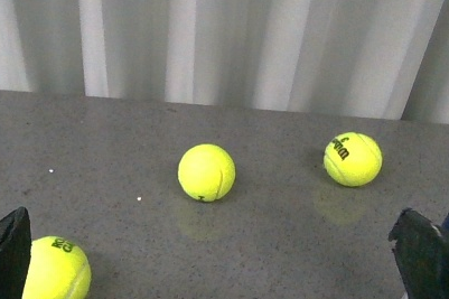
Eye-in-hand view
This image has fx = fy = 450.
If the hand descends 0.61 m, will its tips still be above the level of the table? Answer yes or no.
no
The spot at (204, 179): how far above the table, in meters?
approx. 0.040 m
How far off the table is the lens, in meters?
approx. 0.345 m
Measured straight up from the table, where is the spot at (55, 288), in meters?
approx. 0.044 m
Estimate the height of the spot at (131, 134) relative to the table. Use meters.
approx. 0.000 m
